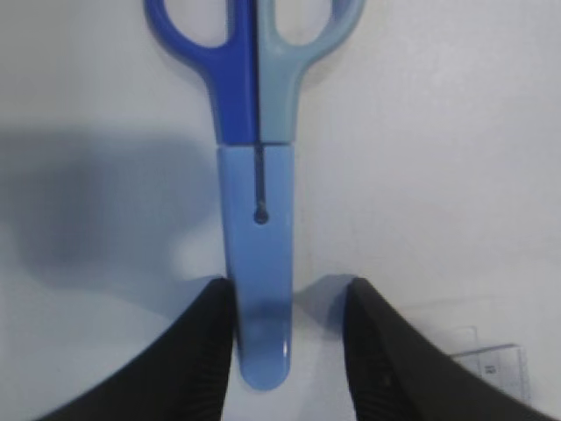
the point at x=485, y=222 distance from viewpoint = 4.7 in
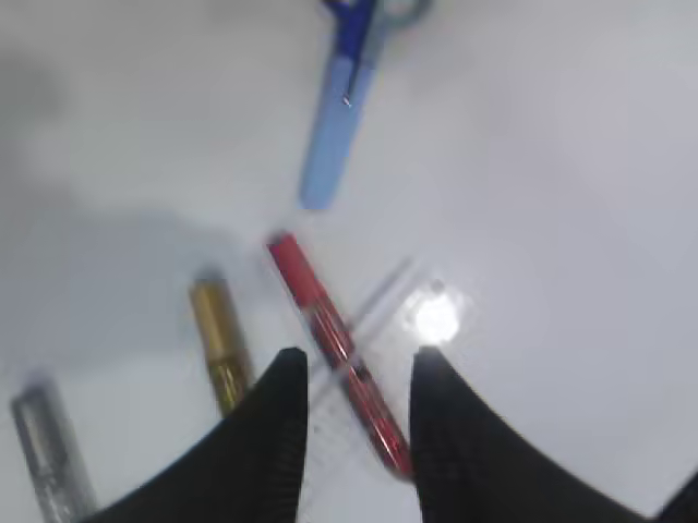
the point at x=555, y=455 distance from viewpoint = 10.3 in
